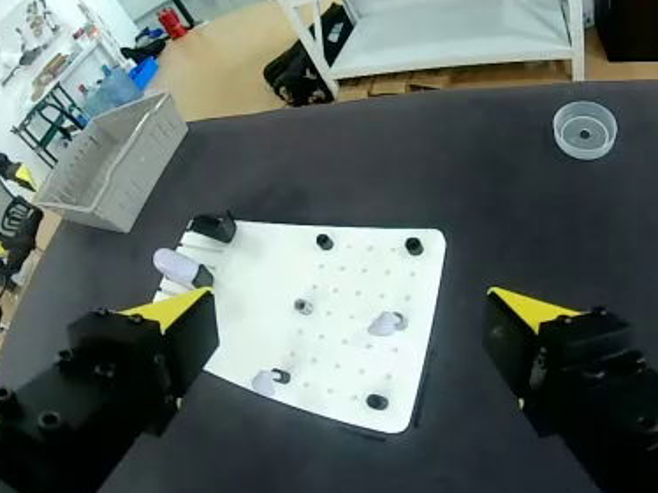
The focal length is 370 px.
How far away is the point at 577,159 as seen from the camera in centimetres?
25.9

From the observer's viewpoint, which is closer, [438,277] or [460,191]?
[438,277]

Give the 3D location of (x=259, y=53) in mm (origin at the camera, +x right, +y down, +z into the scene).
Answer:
(-532, -1368, 2408)

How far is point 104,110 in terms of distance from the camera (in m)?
2.28

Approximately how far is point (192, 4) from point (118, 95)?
6.431 feet

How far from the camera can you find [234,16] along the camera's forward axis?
3.20 meters

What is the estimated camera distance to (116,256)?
490mm

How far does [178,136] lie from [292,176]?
0.954 ft

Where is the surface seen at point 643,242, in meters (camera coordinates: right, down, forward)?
(0.229, 0.011, 0.204)

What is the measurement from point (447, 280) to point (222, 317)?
20.4 cm

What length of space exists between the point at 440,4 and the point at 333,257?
1.77m

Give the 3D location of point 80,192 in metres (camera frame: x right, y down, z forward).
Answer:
(-0.549, -0.085, 0.681)

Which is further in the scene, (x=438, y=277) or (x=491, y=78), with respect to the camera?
(x=491, y=78)

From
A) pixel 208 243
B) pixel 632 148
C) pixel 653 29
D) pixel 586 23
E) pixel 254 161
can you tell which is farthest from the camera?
pixel 586 23

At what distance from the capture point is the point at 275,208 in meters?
0.39

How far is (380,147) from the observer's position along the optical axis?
36.9 centimetres

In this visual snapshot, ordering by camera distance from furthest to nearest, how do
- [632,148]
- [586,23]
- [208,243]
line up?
[586,23], [208,243], [632,148]

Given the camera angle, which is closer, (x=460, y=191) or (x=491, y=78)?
(x=460, y=191)

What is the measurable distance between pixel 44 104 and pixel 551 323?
4.16 m

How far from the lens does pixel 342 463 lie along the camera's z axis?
23.7 centimetres

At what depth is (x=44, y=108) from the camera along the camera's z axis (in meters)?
2.75

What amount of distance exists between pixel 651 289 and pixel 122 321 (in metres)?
0.29

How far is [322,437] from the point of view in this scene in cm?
25.3
